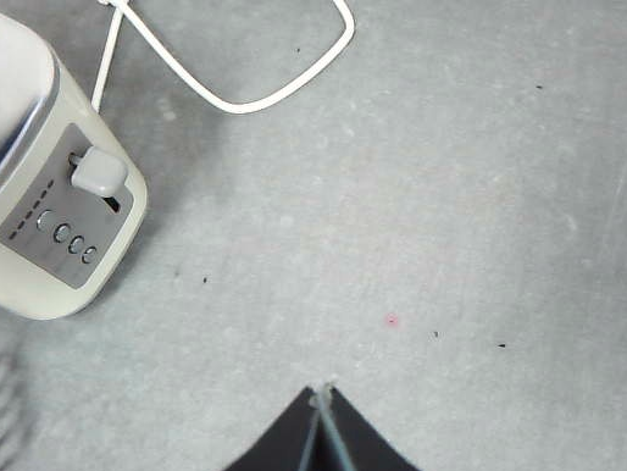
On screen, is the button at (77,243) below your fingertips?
no
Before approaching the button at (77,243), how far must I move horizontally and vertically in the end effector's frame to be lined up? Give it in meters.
0.169 m to the left, 0.032 m down
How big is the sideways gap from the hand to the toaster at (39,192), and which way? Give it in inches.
6.6 in to the left
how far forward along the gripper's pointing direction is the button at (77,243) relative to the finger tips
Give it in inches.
9.6 in
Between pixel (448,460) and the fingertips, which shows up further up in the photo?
the fingertips
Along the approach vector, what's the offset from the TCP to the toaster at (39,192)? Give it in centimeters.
20.3 cm
